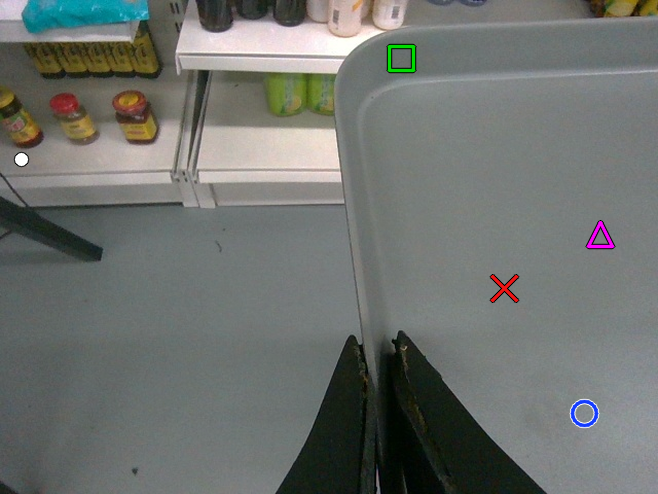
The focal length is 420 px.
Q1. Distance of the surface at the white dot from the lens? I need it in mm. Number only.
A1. 970

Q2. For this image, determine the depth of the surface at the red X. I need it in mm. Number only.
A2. 114

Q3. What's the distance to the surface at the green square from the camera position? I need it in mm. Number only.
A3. 145

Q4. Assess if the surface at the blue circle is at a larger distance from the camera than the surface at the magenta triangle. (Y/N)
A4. N

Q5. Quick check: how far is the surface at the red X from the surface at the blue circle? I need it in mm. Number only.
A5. 36

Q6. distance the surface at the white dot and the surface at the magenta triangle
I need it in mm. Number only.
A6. 1195

